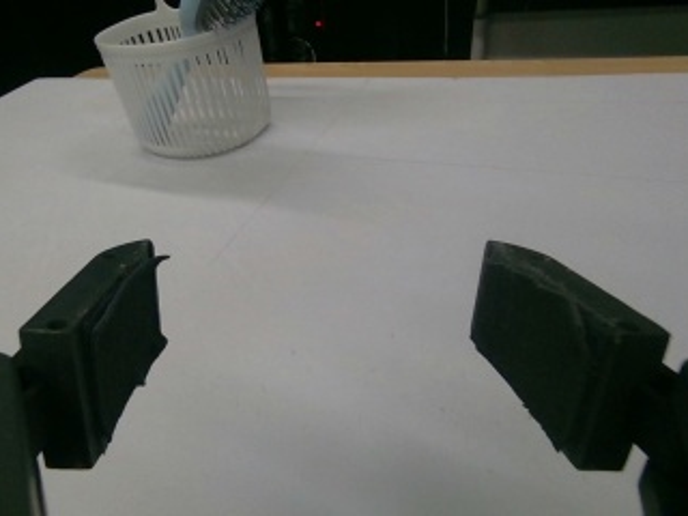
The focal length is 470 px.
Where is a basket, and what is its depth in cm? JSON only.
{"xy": [190, 80], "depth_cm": 33.7}
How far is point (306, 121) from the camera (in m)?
0.40
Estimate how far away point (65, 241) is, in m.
0.33
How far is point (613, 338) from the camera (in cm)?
6.7
